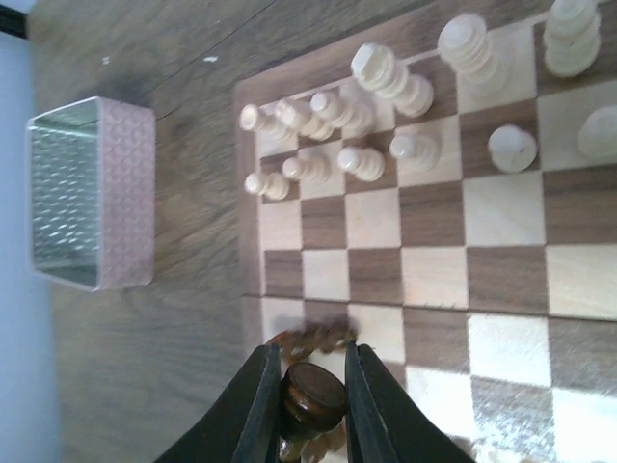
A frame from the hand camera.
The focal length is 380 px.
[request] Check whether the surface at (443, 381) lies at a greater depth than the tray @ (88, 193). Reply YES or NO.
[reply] NO
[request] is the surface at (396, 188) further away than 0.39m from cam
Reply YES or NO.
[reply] NO
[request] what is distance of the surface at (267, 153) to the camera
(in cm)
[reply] 24cm
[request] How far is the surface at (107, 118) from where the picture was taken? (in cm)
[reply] 32cm
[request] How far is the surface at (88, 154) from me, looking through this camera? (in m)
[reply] 0.45m
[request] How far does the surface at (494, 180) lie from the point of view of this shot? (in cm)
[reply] 16cm
